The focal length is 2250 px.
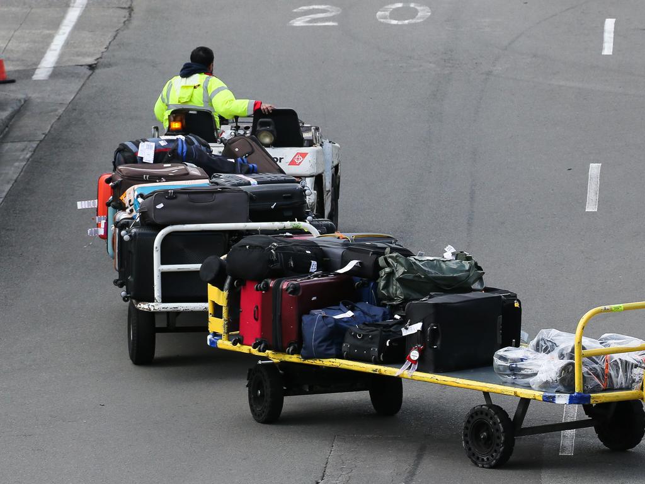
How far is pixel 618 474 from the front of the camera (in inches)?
513

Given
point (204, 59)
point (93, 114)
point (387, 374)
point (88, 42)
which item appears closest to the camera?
point (387, 374)

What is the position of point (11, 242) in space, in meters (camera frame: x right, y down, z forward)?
(-3.77, 0.01, 27.20)

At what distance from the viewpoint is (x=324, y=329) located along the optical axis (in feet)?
47.4

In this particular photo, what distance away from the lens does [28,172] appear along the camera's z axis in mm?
32469

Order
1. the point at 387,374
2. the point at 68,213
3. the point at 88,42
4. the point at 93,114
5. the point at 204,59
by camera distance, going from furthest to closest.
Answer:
1. the point at 88,42
2. the point at 93,114
3. the point at 68,213
4. the point at 204,59
5. the point at 387,374

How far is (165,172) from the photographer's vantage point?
20.0 m

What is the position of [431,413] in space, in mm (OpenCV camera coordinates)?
(778, 1224, 16078)

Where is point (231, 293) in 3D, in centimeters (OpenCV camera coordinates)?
(-64, 37, 1591)

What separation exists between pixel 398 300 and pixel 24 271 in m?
11.0

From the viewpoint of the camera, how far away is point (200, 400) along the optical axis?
16.9m

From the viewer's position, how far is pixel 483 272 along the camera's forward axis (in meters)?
15.1

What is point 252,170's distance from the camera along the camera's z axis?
21.3 metres

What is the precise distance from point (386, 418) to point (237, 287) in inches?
57.2

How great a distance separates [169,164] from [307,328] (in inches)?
242

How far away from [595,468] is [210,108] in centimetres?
1069

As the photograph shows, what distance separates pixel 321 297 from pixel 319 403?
2.05 meters

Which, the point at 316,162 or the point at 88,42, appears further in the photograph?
the point at 88,42

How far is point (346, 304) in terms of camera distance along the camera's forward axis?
49.8 feet

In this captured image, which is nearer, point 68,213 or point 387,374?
point 387,374

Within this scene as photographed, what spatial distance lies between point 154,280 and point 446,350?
4513 millimetres

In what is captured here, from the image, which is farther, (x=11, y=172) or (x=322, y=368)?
(x=11, y=172)

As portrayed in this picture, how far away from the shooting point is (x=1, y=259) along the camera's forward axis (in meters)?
26.0
